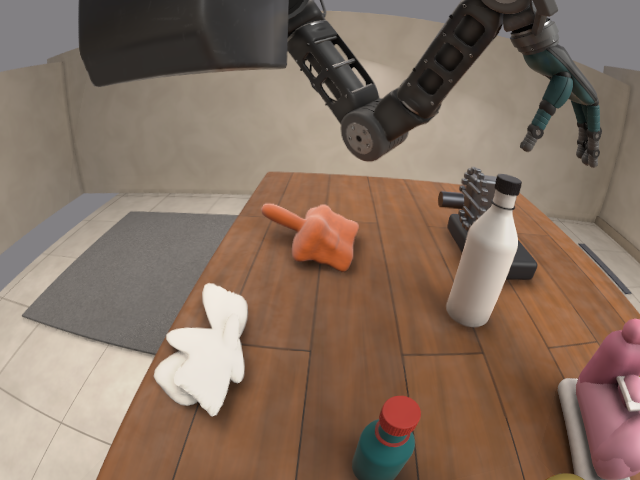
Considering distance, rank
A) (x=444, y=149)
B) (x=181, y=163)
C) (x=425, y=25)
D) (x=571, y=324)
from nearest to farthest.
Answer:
(x=571, y=324)
(x=425, y=25)
(x=444, y=149)
(x=181, y=163)

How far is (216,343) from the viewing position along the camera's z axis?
0.44 meters

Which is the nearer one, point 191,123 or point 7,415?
point 7,415

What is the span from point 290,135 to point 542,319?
255.5 cm

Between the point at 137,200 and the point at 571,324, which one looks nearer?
the point at 571,324

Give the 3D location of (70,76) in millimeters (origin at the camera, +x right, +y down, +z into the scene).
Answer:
(-2698, -1768, 2412)

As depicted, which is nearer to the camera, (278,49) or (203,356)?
(278,49)

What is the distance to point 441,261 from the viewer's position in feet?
2.26

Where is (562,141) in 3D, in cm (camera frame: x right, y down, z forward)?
(244.3, -99.2, 248.6)

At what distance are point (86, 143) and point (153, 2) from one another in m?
3.70

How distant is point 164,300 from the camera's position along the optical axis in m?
1.64

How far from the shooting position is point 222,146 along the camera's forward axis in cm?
280.0

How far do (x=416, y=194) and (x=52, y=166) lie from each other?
140.49 inches

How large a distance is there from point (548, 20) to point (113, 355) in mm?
1841

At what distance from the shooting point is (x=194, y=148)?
281.8cm

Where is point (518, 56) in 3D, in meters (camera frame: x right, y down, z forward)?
(1.776, -1.642, 2.161)

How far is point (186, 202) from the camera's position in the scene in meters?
2.86

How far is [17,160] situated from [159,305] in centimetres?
232.1

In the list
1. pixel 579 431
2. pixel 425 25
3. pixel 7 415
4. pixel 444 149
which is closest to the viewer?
pixel 579 431

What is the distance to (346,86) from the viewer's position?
50.5 centimetres

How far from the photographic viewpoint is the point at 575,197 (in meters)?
2.76

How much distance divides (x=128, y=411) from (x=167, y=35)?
0.44m

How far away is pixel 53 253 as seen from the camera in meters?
1.99
